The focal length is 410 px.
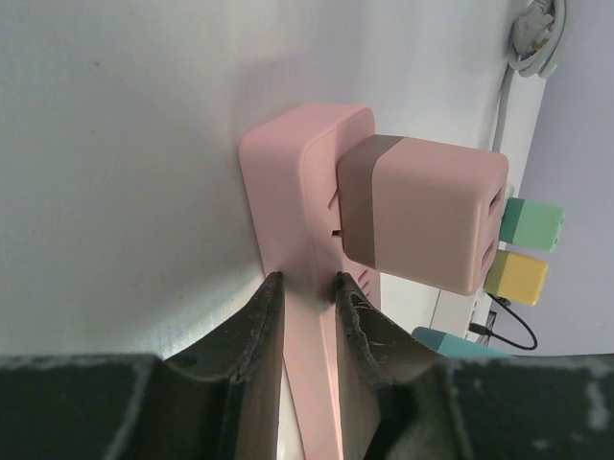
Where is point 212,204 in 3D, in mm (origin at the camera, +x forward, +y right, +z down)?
(127, -29, -8)

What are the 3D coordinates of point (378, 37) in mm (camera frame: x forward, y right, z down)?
(180, 31, -84)

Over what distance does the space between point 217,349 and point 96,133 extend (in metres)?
0.06

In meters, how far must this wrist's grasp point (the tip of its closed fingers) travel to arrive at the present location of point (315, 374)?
0.04

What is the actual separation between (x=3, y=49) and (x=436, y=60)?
0.22 meters

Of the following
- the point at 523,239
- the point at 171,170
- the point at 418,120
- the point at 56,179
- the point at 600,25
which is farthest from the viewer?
the point at 600,25

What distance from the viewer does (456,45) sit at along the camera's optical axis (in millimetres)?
255

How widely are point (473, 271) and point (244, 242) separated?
0.244 ft

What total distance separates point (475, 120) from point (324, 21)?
0.736 ft

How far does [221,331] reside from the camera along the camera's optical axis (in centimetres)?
9.2

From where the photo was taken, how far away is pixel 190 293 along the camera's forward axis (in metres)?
0.13

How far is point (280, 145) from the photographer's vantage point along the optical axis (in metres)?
0.12

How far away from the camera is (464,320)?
36.7 centimetres

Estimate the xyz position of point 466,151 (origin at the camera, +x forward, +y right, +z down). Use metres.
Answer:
(0.121, 0.048, -0.023)

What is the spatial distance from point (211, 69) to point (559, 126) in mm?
636

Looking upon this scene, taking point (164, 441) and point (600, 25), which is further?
point (600, 25)

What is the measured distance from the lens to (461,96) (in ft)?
0.95

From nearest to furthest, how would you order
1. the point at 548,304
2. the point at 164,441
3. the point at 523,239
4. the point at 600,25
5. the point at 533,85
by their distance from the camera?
the point at 164,441, the point at 523,239, the point at 533,85, the point at 600,25, the point at 548,304

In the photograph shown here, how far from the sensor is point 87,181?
94mm

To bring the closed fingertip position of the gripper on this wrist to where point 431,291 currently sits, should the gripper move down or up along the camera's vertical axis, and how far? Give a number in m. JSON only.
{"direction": "down", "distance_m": 0.035}

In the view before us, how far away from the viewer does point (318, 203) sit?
12.4 cm

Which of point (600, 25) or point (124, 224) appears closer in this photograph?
point (124, 224)

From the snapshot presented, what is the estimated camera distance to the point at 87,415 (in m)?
0.03

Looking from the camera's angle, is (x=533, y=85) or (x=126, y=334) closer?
(x=126, y=334)

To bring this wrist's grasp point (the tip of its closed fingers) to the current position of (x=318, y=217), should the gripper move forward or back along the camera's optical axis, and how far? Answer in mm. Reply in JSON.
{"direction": "back", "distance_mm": 24}

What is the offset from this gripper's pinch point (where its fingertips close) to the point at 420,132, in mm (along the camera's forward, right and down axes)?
(95, 67, -76)

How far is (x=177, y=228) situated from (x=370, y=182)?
0.06 metres
